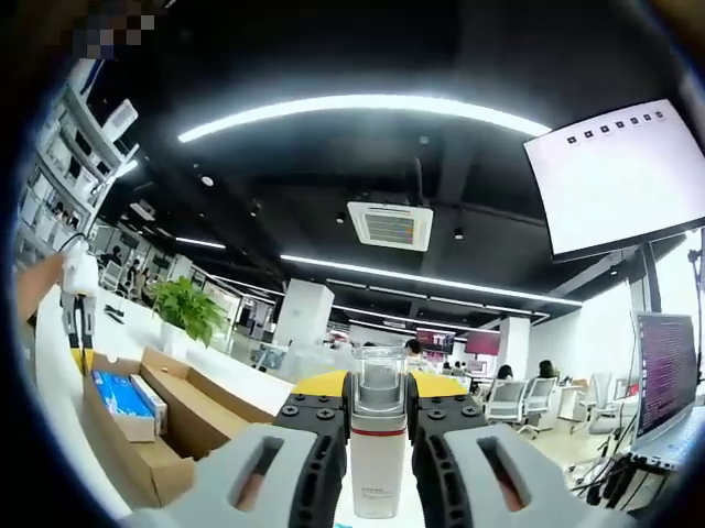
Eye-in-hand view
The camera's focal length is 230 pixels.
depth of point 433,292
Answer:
15.8 feet
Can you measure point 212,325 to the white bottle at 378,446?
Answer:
3.2 feet
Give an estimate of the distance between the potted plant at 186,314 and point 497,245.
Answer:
11.4 feet
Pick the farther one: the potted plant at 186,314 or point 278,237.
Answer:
Point 278,237
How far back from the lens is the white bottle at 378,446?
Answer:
0.3 feet
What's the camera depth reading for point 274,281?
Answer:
17.6 feet
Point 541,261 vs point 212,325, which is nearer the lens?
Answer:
Point 212,325
